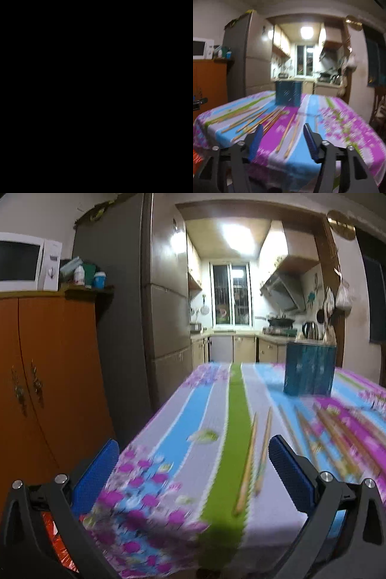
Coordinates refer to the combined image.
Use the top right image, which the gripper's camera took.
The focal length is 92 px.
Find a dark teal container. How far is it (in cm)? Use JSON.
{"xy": [288, 93], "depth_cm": 47.7}
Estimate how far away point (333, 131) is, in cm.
25.2
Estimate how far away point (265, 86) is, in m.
1.29
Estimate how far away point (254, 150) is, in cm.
7.6
